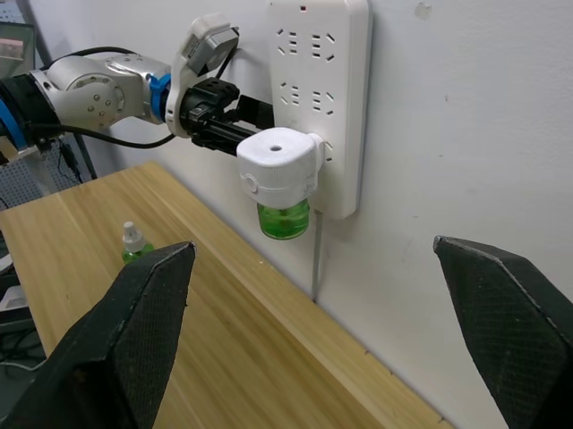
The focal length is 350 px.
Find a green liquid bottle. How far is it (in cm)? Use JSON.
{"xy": [281, 223], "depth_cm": 30.4}
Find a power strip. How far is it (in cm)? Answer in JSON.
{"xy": [319, 37], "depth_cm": 25.0}
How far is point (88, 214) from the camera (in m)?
0.61
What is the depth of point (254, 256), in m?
0.53
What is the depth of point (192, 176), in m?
0.66
